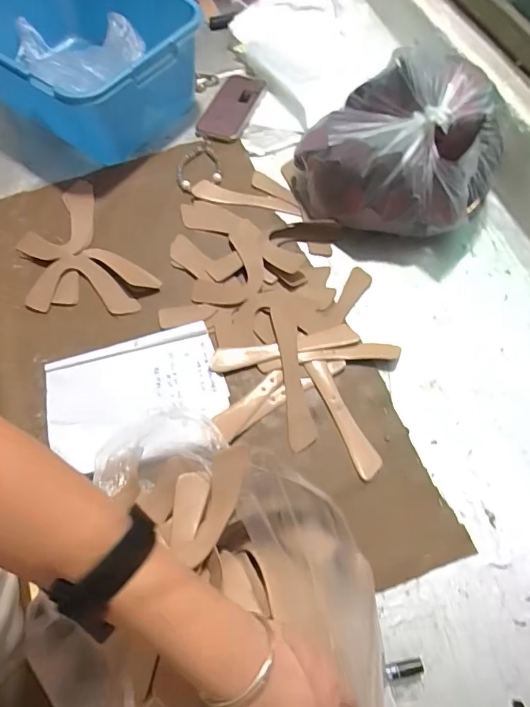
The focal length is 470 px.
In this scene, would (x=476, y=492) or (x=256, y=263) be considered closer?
(x=476, y=492)

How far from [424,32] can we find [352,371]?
653mm

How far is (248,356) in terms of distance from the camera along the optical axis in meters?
0.614

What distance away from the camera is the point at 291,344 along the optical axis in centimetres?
62.2

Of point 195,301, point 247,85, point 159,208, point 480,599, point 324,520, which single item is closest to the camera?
point 324,520

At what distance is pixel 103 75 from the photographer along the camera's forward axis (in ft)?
2.207

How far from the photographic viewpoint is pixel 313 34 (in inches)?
34.48

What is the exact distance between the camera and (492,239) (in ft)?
2.333

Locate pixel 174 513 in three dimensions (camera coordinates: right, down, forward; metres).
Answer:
(-0.093, 0.165, 0.481)

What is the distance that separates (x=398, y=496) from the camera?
0.547 metres

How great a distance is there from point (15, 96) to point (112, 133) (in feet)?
0.536

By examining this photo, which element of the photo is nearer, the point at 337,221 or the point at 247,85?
the point at 337,221

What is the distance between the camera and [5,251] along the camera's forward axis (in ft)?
2.232

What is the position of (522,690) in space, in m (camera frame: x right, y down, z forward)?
(0.257, 0.337, 0.468)

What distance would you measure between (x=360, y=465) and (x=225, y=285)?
0.302m

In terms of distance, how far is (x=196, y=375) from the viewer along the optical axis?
1.966 ft

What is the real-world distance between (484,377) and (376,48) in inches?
22.81

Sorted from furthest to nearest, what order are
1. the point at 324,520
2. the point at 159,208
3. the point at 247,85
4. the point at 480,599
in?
1. the point at 247,85
2. the point at 159,208
3. the point at 480,599
4. the point at 324,520

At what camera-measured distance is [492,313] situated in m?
0.658

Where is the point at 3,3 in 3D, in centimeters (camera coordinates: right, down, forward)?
(-43.5, -58.2, 77.8)

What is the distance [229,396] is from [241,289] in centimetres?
15.6

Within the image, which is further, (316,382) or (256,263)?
(256,263)

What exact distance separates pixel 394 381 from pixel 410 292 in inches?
5.75
